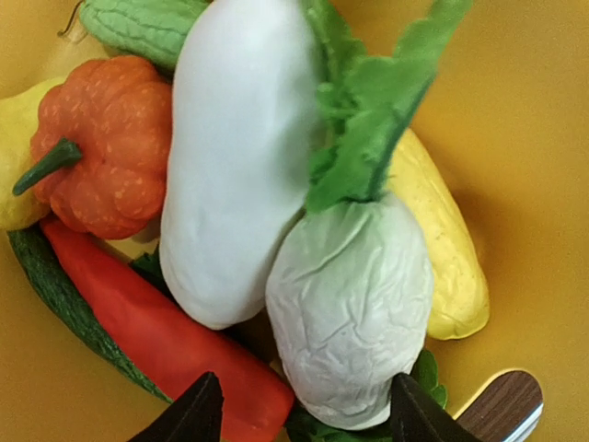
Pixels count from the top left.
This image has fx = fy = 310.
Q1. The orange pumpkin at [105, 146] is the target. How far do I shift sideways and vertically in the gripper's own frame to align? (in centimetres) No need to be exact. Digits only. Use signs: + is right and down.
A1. (-7, -8)

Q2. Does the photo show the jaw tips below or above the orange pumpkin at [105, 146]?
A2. below

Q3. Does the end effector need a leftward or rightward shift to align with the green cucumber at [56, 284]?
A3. left

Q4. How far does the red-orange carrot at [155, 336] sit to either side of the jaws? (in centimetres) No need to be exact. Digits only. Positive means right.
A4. -6

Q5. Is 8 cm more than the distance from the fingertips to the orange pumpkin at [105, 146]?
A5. no

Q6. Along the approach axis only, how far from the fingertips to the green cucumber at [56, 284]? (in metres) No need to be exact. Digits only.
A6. 0.04

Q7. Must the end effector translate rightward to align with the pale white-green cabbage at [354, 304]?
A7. yes

